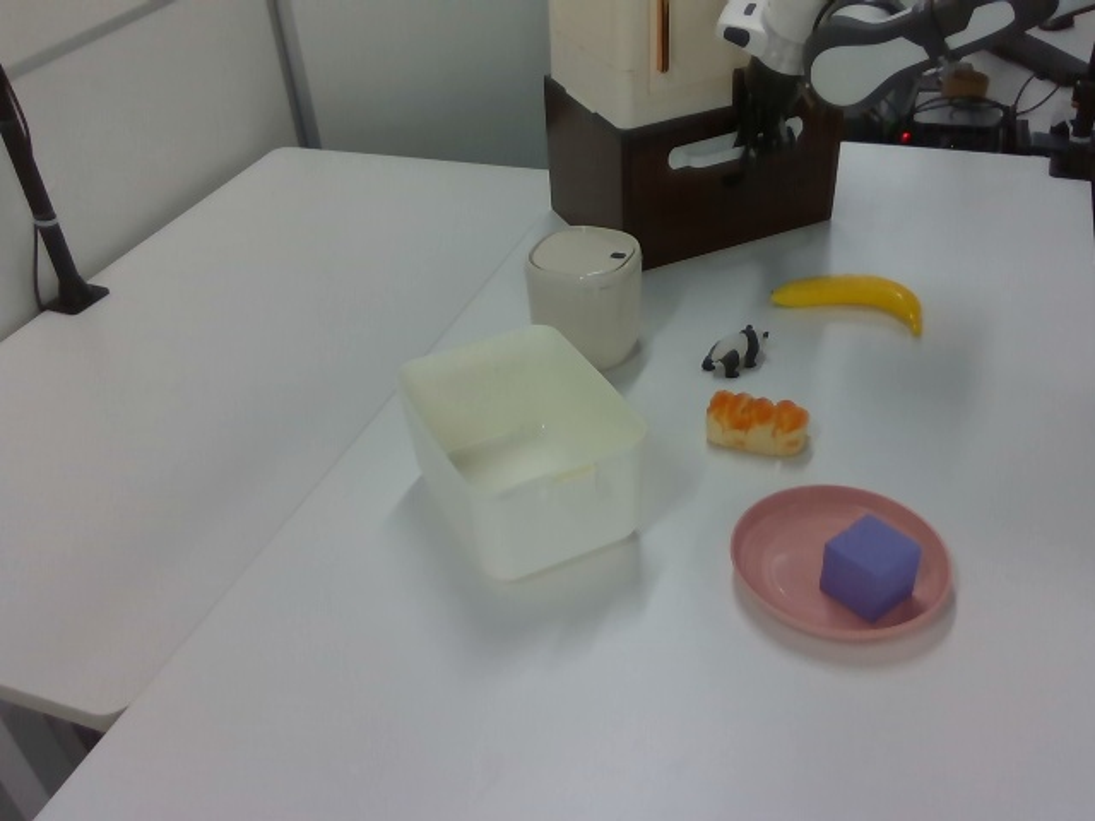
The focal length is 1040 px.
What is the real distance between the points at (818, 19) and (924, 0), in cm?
11.2
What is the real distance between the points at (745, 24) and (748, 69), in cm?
7.1
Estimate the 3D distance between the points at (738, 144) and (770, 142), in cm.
10.1
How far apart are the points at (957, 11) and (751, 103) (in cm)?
36.6
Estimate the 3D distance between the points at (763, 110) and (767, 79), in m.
0.061
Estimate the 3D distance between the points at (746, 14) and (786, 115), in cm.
13.9
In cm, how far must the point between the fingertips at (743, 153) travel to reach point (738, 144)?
1.3
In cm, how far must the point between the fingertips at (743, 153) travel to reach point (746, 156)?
2.3
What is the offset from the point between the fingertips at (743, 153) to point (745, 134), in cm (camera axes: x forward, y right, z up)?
-1.6, -0.1, 2.1
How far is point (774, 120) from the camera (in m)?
1.297
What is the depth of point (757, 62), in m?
1.249
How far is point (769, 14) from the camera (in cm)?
118.9
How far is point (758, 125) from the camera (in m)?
1.328
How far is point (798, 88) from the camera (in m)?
1.262
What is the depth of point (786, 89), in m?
1.256
